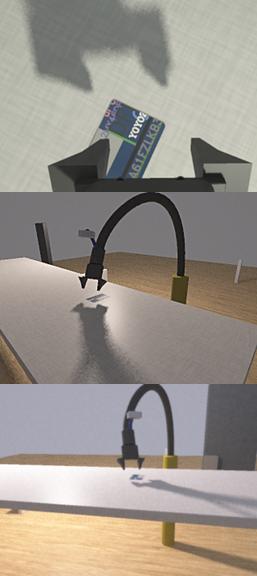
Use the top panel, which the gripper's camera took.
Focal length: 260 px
What's the camera's distance to the card seen at 129,140? A rough figure will do.
Answer:
0.23 meters
Is the target, the card seen at 129,140, left or right of where the fingers are?
Answer:
Left
